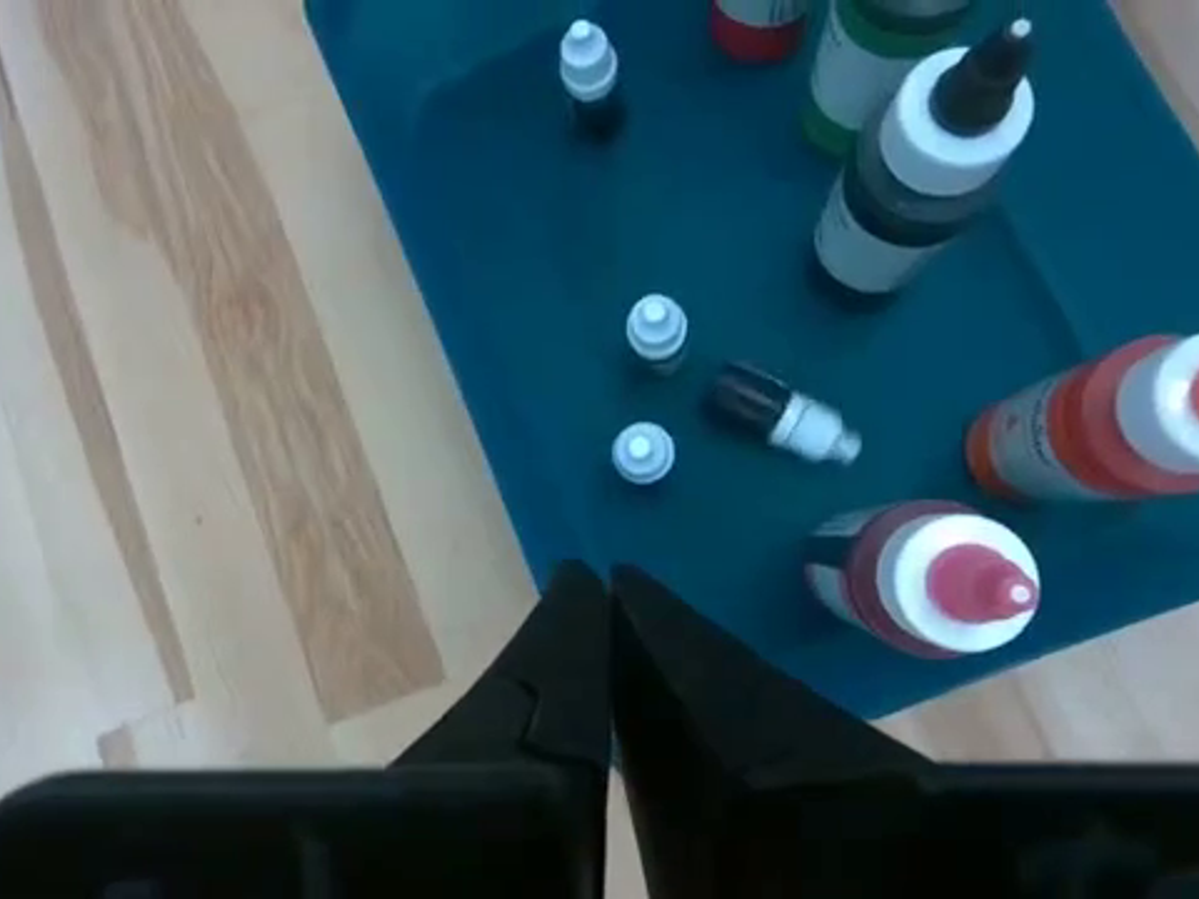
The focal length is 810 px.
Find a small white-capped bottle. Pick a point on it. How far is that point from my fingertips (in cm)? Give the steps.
Where the fingertips would meet: pixel (603, 593), depth ≈ 10.9 cm
Small white-capped bottle: pixel (640, 450), depth ≈ 22.5 cm
Forward = object depth - fingertip depth = 22.5 - 10.9 = 11.6 cm
Right of the fingertips ≈ 2.2 cm
Down from the fingertips ≈ -2.0 cm
Distance = √(forward² + right² + down²) = √(11.6² + 2.2² + (-2.0)²) = 12.0 cm
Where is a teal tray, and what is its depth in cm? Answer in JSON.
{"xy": [553, 225], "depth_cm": 28.3}
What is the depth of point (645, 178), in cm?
27.9
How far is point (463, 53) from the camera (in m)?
0.281
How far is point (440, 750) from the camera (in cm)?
6.0
